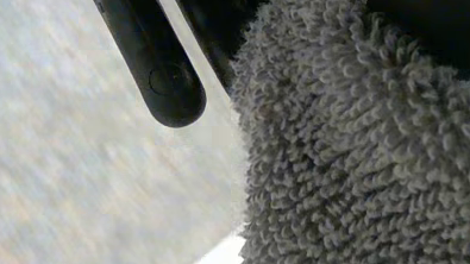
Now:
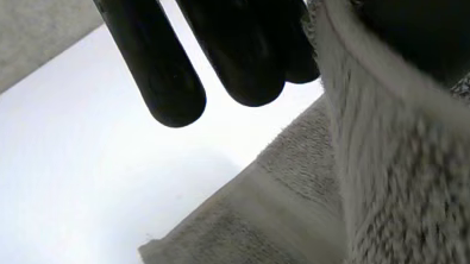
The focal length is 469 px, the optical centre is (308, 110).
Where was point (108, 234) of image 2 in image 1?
out of view
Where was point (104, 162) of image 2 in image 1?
out of view
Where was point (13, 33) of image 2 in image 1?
out of view
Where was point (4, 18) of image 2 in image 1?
out of view
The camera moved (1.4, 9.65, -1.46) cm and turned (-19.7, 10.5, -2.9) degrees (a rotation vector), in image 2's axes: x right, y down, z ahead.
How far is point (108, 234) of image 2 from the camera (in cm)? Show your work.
Same point in image 1: out of view, so can't triangulate
Depth by eye ≈ 34.8 cm
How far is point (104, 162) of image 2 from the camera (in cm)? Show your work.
Same point in image 1: out of view, so can't triangulate
Depth by eye ≈ 41.1 cm
